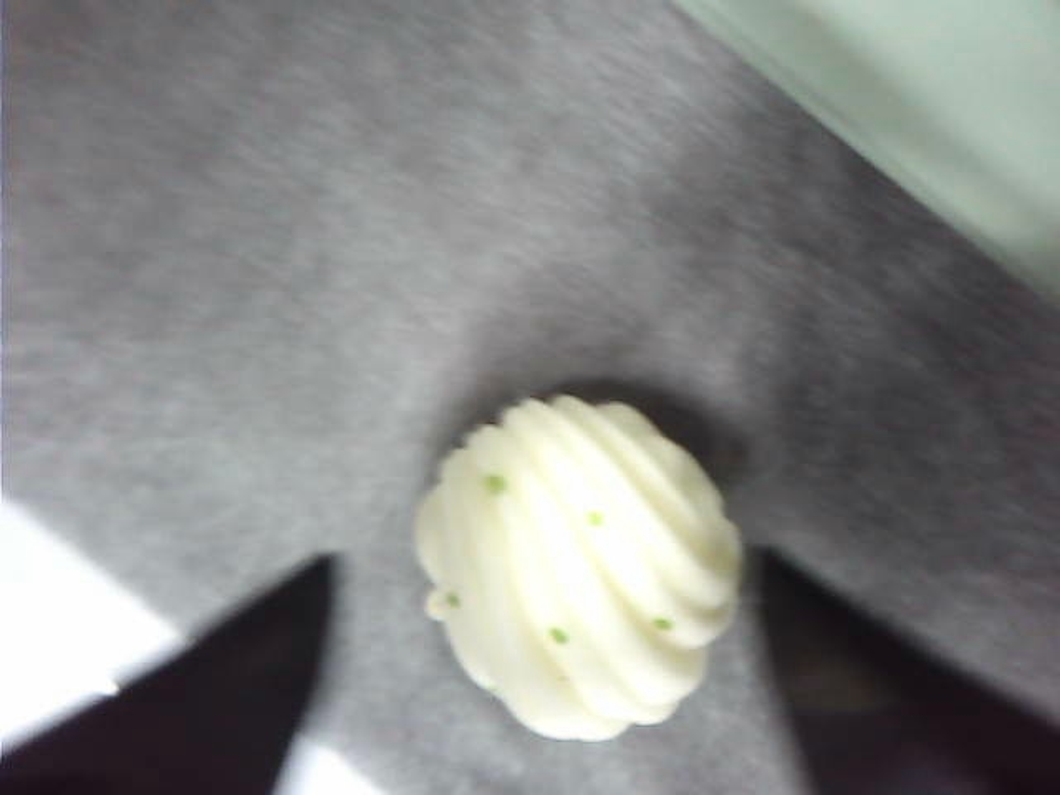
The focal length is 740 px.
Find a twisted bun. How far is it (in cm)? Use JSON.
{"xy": [577, 563], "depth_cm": 11.3}
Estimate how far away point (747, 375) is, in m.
0.14
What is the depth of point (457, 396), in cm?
14.3
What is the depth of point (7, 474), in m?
0.15
